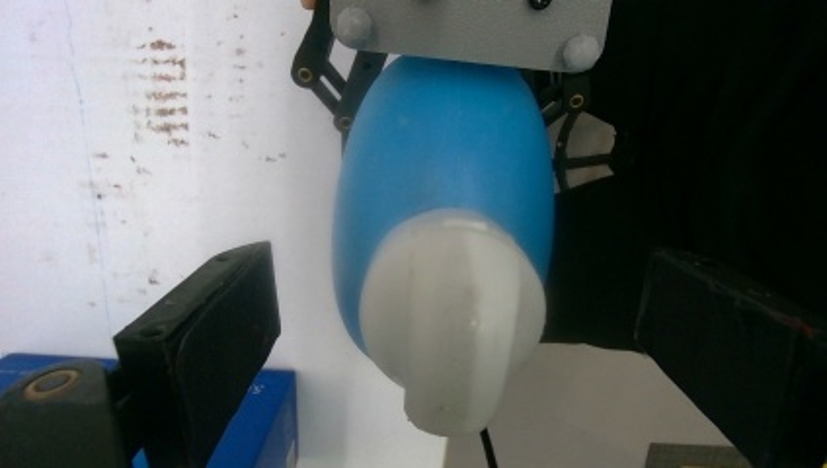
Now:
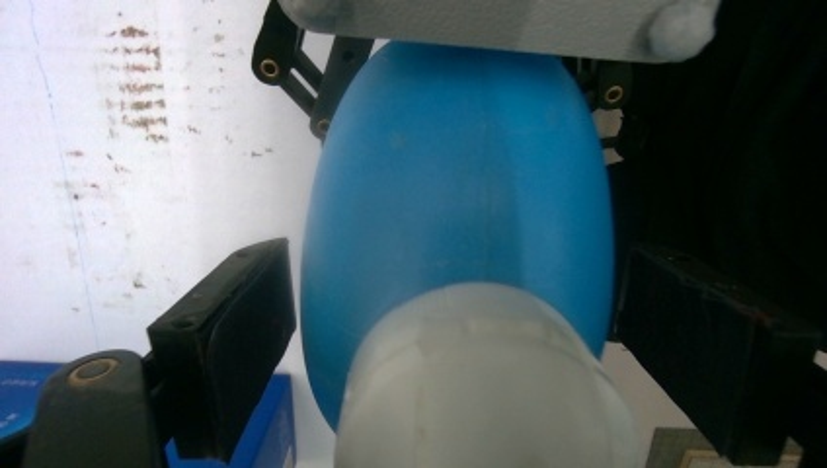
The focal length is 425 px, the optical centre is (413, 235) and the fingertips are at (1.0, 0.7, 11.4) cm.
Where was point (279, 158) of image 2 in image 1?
[292, 163]
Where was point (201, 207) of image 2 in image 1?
[216, 208]
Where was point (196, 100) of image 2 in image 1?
[216, 108]
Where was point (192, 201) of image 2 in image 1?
[207, 202]
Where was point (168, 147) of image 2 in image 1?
[188, 151]
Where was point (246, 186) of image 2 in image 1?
[260, 189]
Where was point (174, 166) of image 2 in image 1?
[193, 169]
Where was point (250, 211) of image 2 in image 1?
[262, 213]
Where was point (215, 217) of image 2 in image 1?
[229, 218]
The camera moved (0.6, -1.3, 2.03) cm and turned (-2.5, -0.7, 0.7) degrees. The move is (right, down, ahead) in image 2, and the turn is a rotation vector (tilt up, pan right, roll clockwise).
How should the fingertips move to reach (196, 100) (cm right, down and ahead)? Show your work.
In image 1: (216, 108)
Lens distortion: small
With the camera's turn undone = (216, 108) rotated by (2.5, 0.7, -0.7) degrees = (218, 91)
Shift in x = 218 − 196 = 22 px
Pixels from centre = 218 − 413 = -195 px
Depth = (focal length × move right − pixels from centre × move ahead) ÷ shift = (425 × 0.6 − (-195) × 2.03) ÷ 22 = (255 − (-395.85)) ÷ 22 = 650.85 ÷ 22 = 29.6 cm
Right of the camera ≈ -15.3 cm
Down from the camera ≈ -9.5 cm
From the fingertips = (right, down, depth) − fingertips = (-15.3, -9.5, 29.6) − (1.0, 0.7, 11.4) = (-16.3, -10.2, 18.2) cm
Would closing now pinch that exact spot? no
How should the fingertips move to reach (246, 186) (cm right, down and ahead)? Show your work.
In image 1: (260, 189)
Lens distortion: small
With the camera's turn undone = (260, 189) rotated by (2.5, 0.7, -0.7) degrees = (264, 172)
Shift in x = 264 − 246 = 18 px
Pixels from centre = 264 − 413 = -149 px
Depth = (focal length × move right − pixels from centre × move ahead) ÷ shift = (425 × 0.6 − (-149) × 2.03) ÷ 18 = (255 − (-302.47)) ÷ 18 = 557.47 ÷ 18 = 31.0 cm
Right of the camera = (x − centre x) × depth ÷ focal length = (246 − 413) × 31.0 ÷ 425 = -12.2 cm
Down from the camera = (y − centre y) × depth ÷ focal length = (186 − 235) × 31.0 ÷ 425 = -3.6 cm
From the fingertips = (right, down, depth) − fingertips = (-12.2, -3.6, 31.0) − (1.0, 0.7, 11.4) = (-13.2, -4.3, 19.6) cm
Would closing now pinch that exact spot? no
